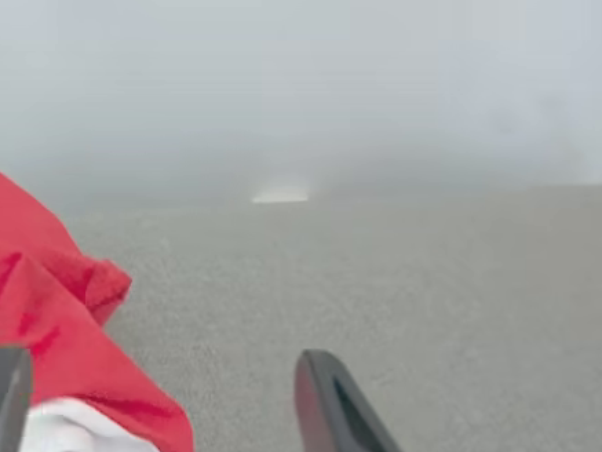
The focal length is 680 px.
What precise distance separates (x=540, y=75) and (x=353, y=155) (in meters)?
0.21

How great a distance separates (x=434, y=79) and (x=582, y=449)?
458 mm

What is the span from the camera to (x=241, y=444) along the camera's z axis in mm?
323

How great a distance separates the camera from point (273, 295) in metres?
0.41

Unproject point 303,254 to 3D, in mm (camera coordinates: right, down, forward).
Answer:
(0, 19, 453)

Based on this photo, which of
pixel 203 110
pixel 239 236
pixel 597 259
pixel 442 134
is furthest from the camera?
pixel 442 134

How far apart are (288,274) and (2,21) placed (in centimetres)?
31.7

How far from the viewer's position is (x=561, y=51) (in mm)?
790

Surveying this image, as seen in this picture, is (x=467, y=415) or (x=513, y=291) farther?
(x=513, y=291)

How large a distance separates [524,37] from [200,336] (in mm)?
537

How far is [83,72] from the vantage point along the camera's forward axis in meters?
0.59

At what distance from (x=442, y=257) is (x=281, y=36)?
10.72 inches

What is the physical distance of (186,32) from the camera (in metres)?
0.60

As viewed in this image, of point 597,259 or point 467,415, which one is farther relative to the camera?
point 597,259

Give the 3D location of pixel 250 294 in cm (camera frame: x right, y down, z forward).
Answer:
(-3.1, 4.1, 40.9)

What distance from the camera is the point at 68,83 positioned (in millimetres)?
588

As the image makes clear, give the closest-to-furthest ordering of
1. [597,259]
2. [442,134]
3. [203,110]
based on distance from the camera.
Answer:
[597,259] → [203,110] → [442,134]

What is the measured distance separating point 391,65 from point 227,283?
38.0cm

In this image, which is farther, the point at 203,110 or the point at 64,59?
the point at 203,110

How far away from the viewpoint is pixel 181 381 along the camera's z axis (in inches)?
13.48

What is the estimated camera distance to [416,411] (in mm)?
368

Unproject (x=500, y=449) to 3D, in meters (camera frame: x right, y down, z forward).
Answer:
(0.103, 0.117, 0.362)

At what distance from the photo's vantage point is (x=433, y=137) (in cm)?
80.8
